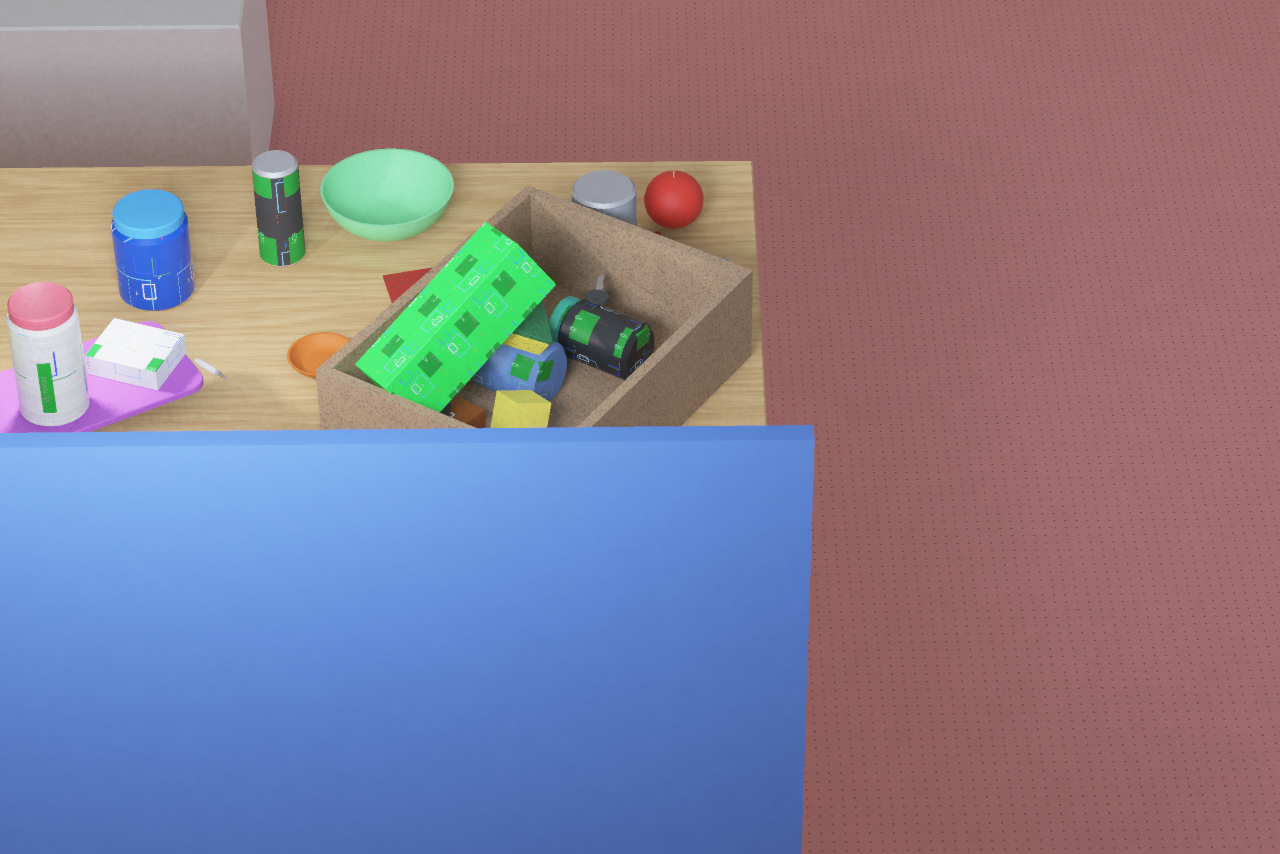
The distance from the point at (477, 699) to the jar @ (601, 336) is 2.5 feet.
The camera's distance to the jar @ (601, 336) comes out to 12.9 feet.
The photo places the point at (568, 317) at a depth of 13.0 feet.
